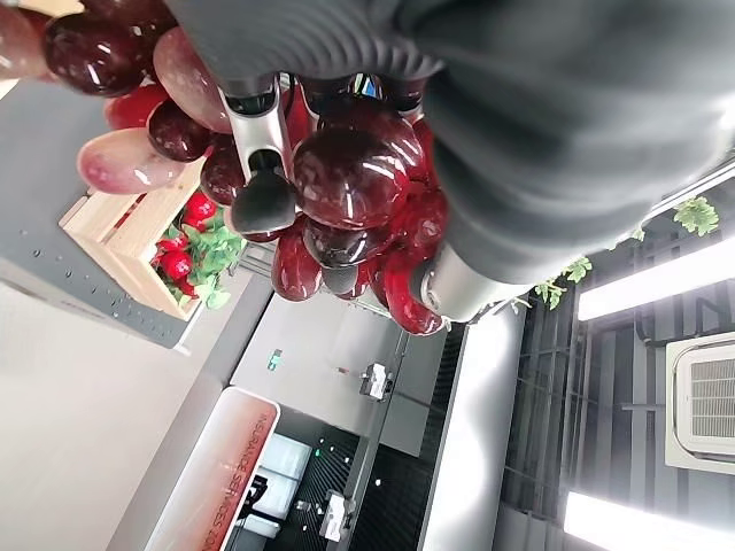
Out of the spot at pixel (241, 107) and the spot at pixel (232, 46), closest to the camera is the spot at pixel (232, 46).
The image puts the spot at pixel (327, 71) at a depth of 7.4 centimeters.
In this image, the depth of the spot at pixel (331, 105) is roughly 10.7 centimeters.
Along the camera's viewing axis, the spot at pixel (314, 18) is 6.1 centimeters out.
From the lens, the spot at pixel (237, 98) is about 9.8 centimeters away.
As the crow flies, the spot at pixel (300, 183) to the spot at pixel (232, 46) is 3.8 centimeters.
